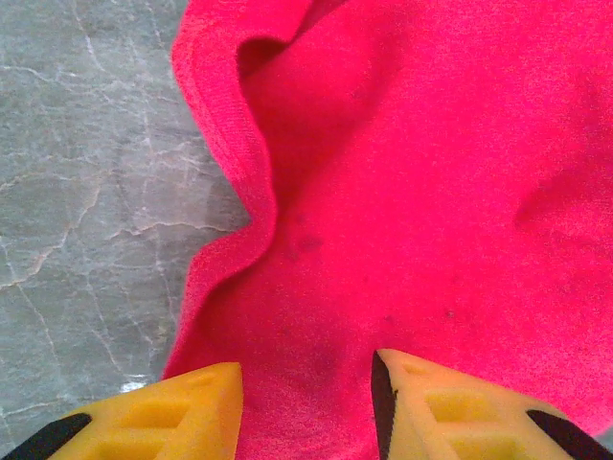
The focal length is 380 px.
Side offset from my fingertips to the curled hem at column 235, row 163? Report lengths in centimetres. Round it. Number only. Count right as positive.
-2

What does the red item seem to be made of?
It seems to be made of soft fabric.

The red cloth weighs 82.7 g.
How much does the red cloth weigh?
The red cloth weighs 82.7 g.

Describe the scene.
A bright red cloth with a wavy, folded edge and some dark spots lies on a grey-green surface with pale, vein-like lines. Two yellow gripper fingers with black parts reach in from the bottom of the view.

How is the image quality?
Grainy and slightly soft

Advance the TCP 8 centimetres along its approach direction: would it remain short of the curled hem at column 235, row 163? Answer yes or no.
No

